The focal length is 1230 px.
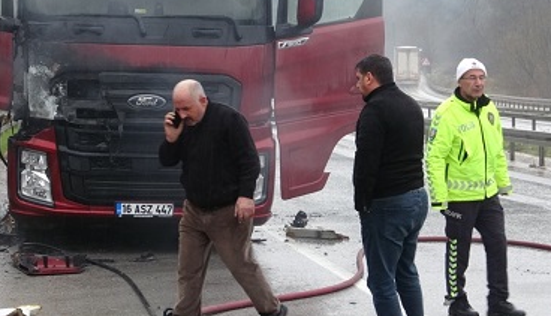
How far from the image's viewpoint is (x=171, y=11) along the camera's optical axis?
36.0 ft

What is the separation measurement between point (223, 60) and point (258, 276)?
3.49 meters

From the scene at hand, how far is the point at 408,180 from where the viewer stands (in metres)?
7.22

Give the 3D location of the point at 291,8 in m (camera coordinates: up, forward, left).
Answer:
(1.37, 11.23, -0.14)

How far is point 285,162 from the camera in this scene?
11.7 m

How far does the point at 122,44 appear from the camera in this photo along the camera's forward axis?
10730mm

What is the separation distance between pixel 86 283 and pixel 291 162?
2.61 meters

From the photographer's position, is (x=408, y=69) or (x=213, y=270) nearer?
(x=213, y=270)

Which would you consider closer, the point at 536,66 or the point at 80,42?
the point at 80,42

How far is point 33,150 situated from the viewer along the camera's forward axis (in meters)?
11.0

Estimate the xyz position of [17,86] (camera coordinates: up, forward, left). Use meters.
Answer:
(0.65, 10.97, 2.32)

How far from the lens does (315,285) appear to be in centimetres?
995

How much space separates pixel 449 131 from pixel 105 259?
4029 millimetres

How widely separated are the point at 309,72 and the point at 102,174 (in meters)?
2.18

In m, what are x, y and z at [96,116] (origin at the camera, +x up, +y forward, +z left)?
(0.37, 10.85, 1.59)

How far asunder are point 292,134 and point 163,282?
2.26m

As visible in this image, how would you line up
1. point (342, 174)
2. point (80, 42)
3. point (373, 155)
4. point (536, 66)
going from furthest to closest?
1. point (536, 66)
2. point (342, 174)
3. point (80, 42)
4. point (373, 155)

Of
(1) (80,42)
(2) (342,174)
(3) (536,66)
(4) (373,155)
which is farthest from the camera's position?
(3) (536,66)

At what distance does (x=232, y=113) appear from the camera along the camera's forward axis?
783 centimetres

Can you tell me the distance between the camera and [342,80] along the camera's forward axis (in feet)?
38.9

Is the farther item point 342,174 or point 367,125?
point 342,174

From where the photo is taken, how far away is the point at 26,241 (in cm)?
1224

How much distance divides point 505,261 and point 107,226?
5613 millimetres
